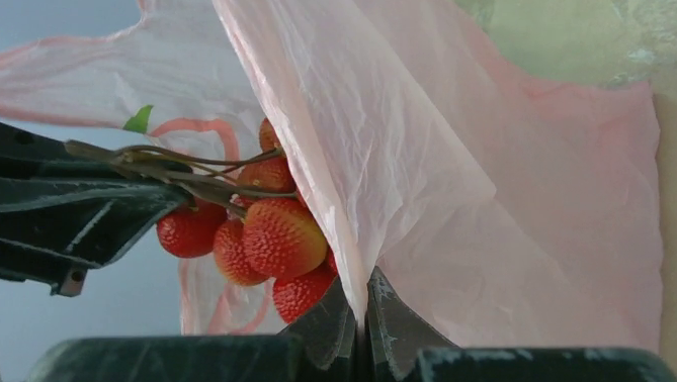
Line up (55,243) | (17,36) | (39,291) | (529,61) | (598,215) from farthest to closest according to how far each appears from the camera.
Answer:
(39,291), (17,36), (529,61), (598,215), (55,243)

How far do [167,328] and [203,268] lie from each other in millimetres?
639

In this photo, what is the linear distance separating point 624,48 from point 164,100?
0.956 ft

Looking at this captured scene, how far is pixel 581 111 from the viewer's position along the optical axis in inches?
11.03

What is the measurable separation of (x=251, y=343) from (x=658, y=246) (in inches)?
11.64

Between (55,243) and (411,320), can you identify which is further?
(55,243)

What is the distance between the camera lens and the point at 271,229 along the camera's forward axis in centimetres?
20.1

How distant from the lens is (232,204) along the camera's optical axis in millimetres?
221

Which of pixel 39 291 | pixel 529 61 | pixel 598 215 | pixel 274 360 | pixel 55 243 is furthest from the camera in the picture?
pixel 39 291

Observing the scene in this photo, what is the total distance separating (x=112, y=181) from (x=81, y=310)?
0.653 meters

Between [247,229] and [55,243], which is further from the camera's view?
[55,243]

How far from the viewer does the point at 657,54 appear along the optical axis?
0.261 meters

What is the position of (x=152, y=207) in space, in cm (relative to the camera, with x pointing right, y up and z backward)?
(-9.3, -0.8, -22.6)

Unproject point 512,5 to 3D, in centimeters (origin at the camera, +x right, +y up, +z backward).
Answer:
(15.5, 16.5, -38.2)

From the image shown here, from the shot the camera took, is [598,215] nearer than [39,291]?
Yes

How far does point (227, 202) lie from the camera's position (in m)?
0.220

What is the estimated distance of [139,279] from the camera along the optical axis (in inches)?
30.59

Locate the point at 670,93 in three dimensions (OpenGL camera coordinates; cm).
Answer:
(20.2, 6.0, -25.3)

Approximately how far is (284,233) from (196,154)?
3.00 inches

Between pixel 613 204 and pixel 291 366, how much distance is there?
0.931 feet

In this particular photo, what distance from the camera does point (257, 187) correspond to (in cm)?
22.1

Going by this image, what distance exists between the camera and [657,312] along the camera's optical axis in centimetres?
24.9

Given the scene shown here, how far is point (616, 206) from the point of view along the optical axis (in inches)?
10.18
